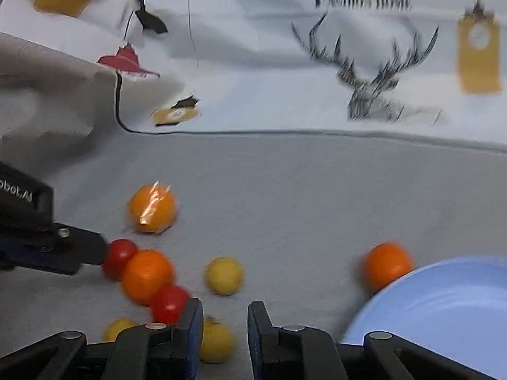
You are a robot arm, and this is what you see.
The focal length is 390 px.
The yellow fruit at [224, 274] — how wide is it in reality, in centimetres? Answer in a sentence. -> The true width of the yellow fruit at [224, 274] is 2.7 centimetres.
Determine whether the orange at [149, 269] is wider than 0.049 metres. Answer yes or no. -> no
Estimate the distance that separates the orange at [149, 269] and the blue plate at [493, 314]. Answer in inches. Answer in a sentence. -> The direct distance between the orange at [149, 269] and the blue plate at [493, 314] works out to 9.5 inches.
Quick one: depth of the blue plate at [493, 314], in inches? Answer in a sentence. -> The camera sees the blue plate at [493, 314] at a depth of 8.5 inches.
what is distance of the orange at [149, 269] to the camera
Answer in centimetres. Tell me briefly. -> The depth of the orange at [149, 269] is 26.2 centimetres.
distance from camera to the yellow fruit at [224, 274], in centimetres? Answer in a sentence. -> Measured from the camera, the yellow fruit at [224, 274] is 26.7 centimetres away.
